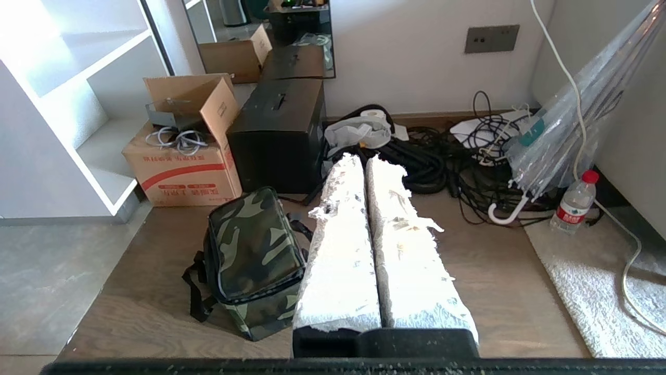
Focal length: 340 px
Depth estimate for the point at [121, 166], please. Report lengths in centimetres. ~113.7 cm.
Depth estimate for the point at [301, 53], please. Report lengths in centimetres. ~133.5 cm.
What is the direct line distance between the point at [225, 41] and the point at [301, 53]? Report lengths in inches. ~11.3 in.
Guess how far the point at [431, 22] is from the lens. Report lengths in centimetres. ~114.2 cm.
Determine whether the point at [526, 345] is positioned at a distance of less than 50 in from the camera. Yes.
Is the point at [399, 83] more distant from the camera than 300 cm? No.
